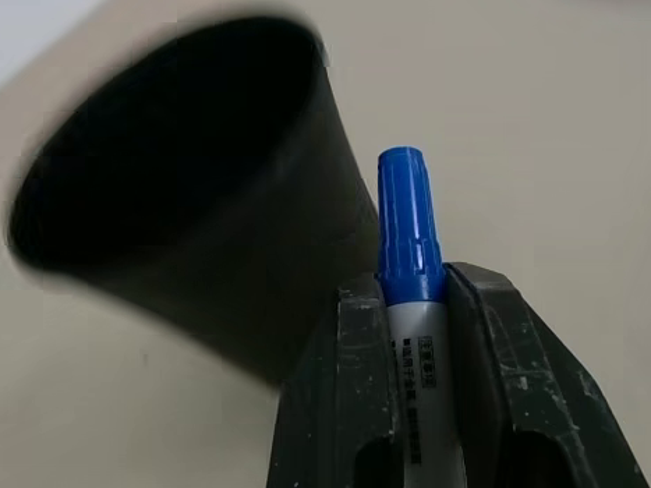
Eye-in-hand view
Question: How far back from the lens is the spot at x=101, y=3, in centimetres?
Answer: 49.9

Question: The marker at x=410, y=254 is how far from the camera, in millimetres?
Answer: 99

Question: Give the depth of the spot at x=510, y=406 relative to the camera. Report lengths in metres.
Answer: 0.062

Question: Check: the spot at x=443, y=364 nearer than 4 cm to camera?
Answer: nope

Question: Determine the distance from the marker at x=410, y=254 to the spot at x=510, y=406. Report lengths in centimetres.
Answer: 4.1

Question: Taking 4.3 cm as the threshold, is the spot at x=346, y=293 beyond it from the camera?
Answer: yep

